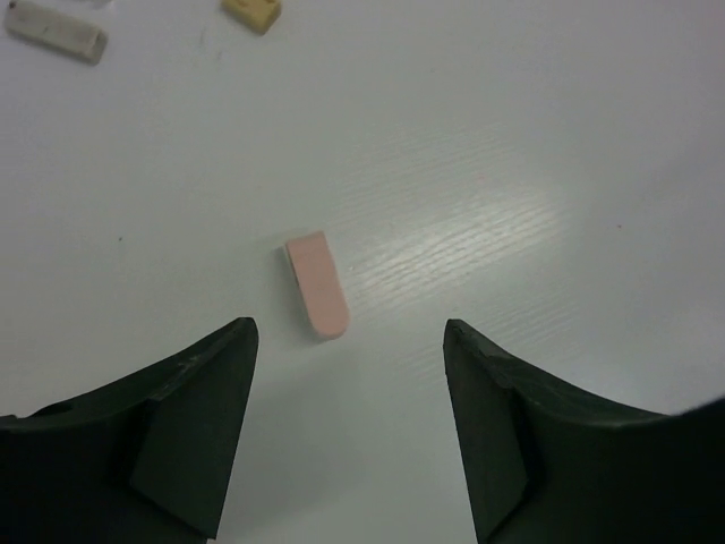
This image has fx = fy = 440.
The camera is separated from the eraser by 25 cm.
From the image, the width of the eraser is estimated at 2 cm.
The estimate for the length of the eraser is 6 cm.
